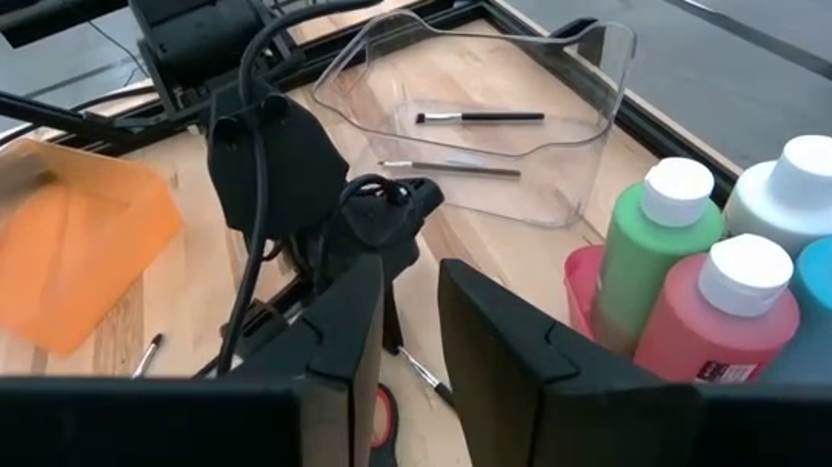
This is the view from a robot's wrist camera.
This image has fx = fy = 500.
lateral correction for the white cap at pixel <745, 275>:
Right.
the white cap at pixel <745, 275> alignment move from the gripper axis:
Right 13.7 cm / down 4.2 cm.
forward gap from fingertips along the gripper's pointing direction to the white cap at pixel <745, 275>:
7.5 cm.
